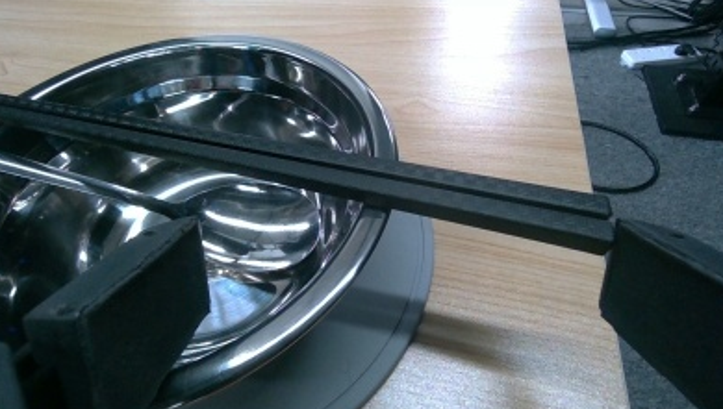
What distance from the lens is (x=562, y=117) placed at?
0.632 ft

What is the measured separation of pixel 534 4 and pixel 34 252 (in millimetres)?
295

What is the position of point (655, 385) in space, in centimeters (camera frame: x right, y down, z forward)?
(50.8, 31.4, 68.3)

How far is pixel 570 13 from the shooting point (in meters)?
1.495

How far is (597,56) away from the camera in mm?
1309

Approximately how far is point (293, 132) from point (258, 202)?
3.3 cm

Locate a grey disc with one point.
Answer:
(382, 326)

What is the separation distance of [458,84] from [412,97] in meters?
0.027

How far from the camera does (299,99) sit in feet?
0.500

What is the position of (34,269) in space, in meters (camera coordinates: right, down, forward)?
(-0.103, 0.021, 0.127)

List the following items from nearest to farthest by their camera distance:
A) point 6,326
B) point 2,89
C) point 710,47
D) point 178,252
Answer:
point 178,252 → point 6,326 → point 2,89 → point 710,47

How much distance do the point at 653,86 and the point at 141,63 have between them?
1.437 m

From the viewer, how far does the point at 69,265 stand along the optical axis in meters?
0.131

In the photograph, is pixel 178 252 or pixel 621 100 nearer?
pixel 178 252

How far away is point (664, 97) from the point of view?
114.8 cm

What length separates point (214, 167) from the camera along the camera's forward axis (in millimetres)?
101

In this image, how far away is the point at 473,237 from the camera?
15.3 centimetres
